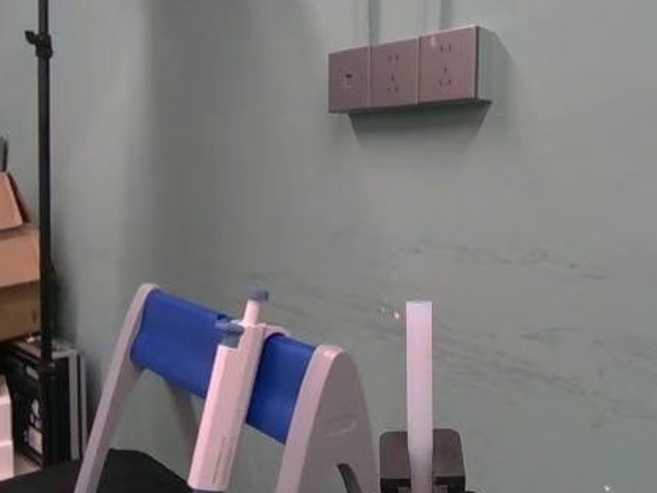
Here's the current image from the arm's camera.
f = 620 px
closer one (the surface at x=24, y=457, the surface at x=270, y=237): the surface at x=270, y=237
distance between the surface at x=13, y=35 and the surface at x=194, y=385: 1.98 meters
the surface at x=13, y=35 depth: 2.09 meters
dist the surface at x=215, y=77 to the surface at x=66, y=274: 0.88 meters
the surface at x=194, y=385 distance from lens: 0.53 meters
